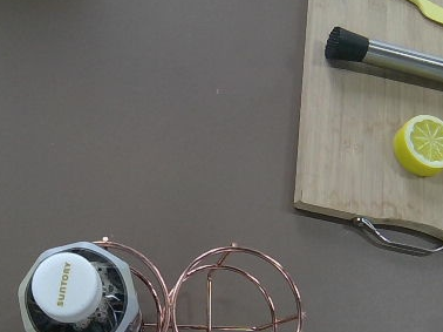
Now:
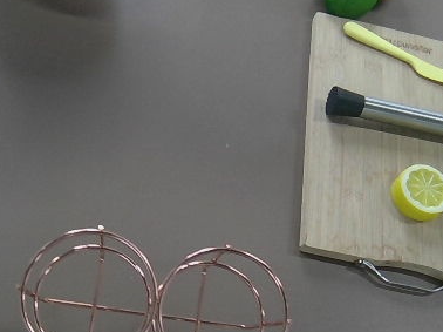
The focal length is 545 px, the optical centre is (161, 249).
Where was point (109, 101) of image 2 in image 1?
[87, 38]
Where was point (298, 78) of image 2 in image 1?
[295, 16]
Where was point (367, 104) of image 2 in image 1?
[371, 48]
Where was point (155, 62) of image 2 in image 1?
out of view
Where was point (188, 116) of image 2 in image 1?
[175, 57]
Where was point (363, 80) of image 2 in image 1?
[366, 21]
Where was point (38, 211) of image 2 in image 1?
[8, 162]
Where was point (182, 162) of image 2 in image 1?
[168, 108]
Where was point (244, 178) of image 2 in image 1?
[236, 128]
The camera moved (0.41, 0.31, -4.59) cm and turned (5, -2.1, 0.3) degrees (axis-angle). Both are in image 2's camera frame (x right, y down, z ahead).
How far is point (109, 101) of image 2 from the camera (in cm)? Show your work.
Same point in image 1: (87, 38)
Lens distortion: small
With the camera's turn undone = (87, 38) rotated by (-5, 2.1, -0.3) degrees = (108, 92)
Disparity in y = 92 - 101 = -9 px, too small to triangulate
Depth ≈ 61.5 cm
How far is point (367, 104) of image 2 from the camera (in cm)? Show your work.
Same point in image 1: (371, 48)
Lens distortion: small
With the camera's turn undone = (371, 48) rotated by (-5, 2.1, -0.3) degrees = (387, 97)
Disparity in x = 387 - 367 = 20 px
Pixels from centre = 387 - 161 = 226 px
Depth = (focal length * move right - pixels from centre * move ahead) / disparity = (545 * 0.41 - 226 * (-4.59)) / 20 = (223.45 - (-1037.34)) / 20 = 1260.79 / 20 = 63.0 cm
